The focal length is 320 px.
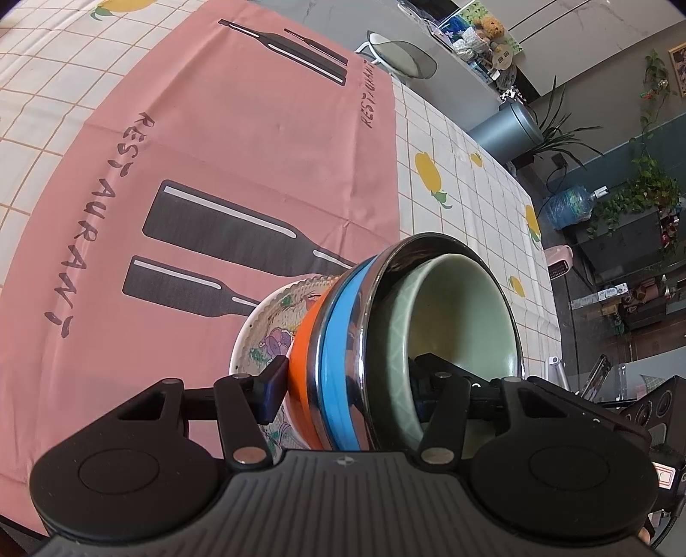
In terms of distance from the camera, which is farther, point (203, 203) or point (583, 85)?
point (583, 85)

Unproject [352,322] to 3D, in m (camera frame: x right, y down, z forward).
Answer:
(0.003, 0.012, 0.104)

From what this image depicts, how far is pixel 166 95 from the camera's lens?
19.0 cm

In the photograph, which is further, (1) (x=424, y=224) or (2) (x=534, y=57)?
(2) (x=534, y=57)

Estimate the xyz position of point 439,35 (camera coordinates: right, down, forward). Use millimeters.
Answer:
(423, -1117, 1053)

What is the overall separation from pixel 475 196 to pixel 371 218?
23.2 cm

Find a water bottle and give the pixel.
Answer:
(570, 206)

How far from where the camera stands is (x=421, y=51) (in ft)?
2.77

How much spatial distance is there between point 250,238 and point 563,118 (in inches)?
81.37

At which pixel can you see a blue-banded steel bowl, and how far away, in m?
[343,343], 0.103 m

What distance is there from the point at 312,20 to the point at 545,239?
1.87 metres

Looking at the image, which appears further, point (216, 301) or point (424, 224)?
point (424, 224)

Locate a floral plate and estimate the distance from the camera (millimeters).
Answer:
(261,326), 178 millimeters

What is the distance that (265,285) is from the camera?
0.664ft

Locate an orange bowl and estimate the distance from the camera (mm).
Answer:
(302, 364), 115 mm

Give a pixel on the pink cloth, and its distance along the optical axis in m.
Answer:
(240, 142), 0.221 m

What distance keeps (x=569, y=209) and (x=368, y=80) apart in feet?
7.36

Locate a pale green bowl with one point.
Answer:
[454,309]

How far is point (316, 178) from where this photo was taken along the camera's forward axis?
0.25m

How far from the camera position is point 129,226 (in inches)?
6.23

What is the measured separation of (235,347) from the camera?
0.17m

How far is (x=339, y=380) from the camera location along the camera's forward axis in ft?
0.33

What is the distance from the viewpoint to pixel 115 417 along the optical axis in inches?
2.53
